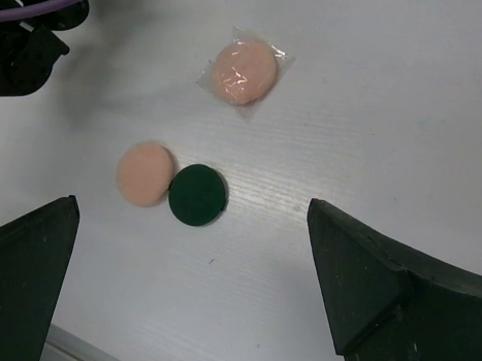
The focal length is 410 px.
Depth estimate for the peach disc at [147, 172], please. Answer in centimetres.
36.8
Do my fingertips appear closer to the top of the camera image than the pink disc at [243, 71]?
no
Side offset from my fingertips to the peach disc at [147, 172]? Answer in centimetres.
left: 4.9
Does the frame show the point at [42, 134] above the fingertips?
yes
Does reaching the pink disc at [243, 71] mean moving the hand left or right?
right
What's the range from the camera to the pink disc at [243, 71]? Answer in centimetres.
34.8
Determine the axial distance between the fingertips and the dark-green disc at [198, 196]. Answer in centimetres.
11.4
